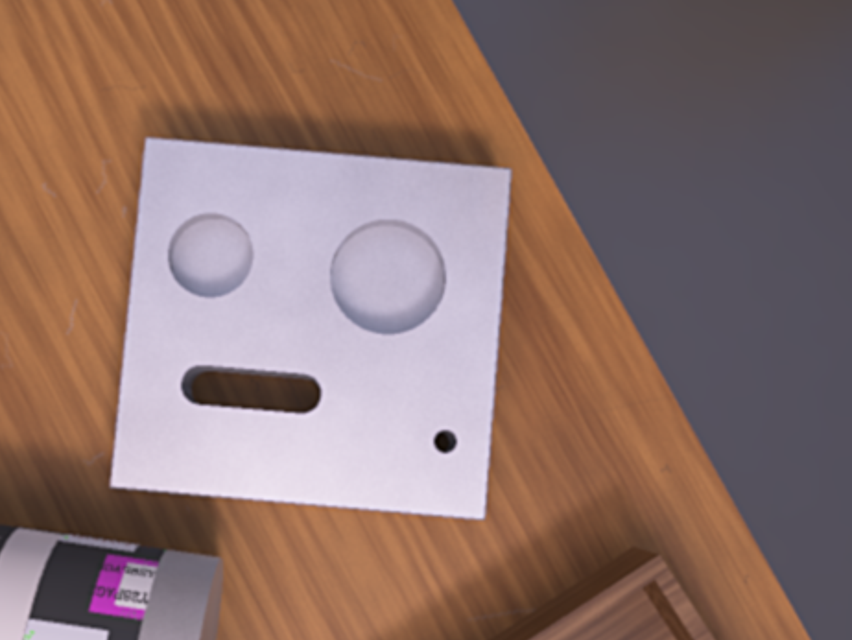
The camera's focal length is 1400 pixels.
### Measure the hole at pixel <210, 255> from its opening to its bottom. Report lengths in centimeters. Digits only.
1.1

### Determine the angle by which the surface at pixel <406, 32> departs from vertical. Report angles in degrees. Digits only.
90

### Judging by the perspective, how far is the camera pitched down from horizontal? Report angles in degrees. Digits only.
84

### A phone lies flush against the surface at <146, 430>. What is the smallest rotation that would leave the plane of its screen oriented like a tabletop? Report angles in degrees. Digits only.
0

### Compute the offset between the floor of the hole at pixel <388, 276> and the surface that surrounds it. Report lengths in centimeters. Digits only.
1.2

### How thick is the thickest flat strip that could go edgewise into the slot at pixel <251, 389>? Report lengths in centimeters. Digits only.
1.1

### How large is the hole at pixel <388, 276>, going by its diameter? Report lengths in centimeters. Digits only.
3.3

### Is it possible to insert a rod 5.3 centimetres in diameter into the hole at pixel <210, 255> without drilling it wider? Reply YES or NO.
NO

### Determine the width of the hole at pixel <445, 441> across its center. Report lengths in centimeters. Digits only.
0.7

